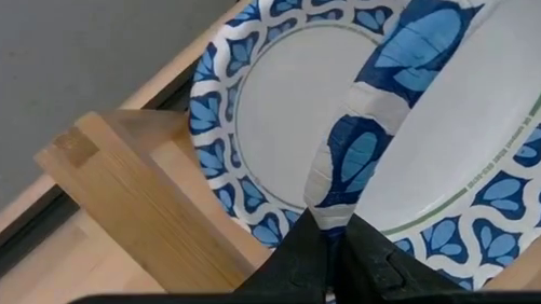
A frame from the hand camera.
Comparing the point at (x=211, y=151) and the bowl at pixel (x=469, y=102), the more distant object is the point at (x=211, y=151).
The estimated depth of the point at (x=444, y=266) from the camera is 160 millimeters.
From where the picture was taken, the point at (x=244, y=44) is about 196 millimeters away.
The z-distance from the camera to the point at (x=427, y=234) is 161 millimeters.
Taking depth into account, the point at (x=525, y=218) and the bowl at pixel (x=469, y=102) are 70 millimeters apart.
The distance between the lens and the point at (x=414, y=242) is 160 millimeters.
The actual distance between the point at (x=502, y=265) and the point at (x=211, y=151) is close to 161 millimeters.
